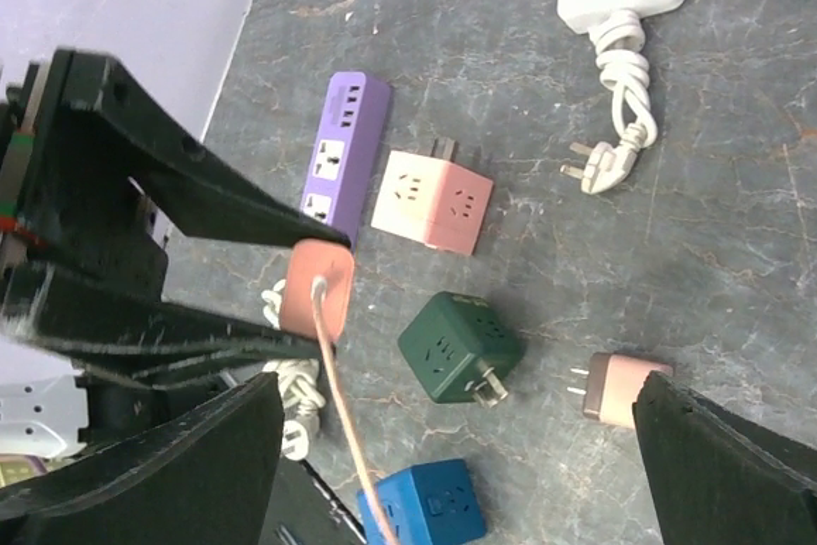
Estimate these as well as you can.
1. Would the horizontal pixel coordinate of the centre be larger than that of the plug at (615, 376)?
no
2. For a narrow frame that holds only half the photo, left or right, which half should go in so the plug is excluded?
left
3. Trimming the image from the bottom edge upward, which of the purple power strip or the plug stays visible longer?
the purple power strip
